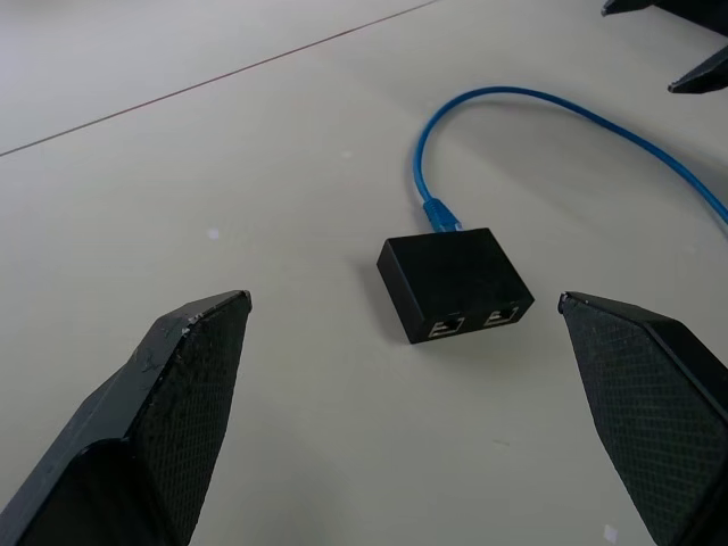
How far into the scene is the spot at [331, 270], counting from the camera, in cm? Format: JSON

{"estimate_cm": 19.0}

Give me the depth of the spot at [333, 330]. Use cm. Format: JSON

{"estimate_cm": 17.1}

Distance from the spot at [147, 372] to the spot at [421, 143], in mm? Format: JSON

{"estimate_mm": 224}

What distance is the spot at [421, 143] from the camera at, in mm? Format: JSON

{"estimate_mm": 258}

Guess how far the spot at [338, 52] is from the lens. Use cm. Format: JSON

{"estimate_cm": 32.1}

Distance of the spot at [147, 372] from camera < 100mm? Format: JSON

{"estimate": true}

